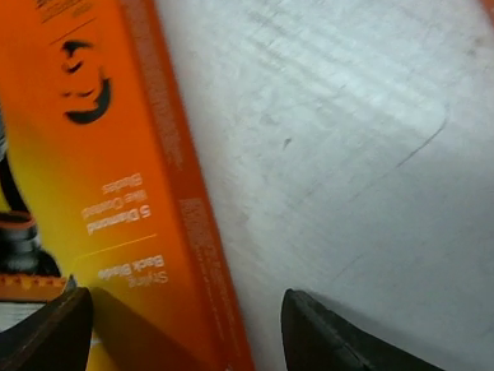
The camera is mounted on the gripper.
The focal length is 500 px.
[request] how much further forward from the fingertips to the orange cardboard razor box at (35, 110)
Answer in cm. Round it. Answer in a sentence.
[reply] The orange cardboard razor box at (35, 110) lies ahead of the gripper tips, along the gripper axis, by 5 centimeters.
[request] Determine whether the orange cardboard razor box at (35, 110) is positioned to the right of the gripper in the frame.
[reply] No
